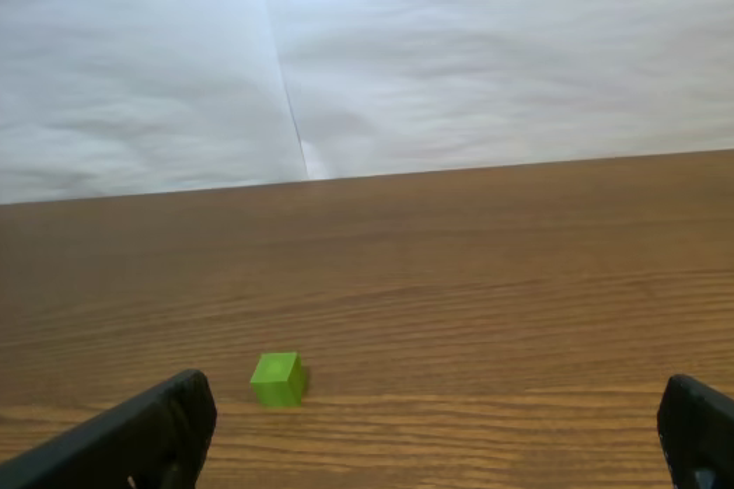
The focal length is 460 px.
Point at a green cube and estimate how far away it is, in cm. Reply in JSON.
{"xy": [279, 379], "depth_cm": 30.4}
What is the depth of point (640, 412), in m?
0.285
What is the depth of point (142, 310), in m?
0.430
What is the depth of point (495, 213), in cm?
52.1
